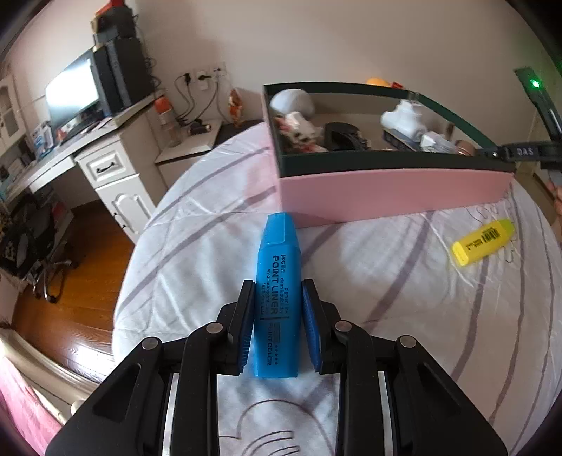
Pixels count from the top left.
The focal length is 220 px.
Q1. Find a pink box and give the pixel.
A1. <386, 191>

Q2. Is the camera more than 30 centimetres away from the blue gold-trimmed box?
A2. I can't see the blue gold-trimmed box here.

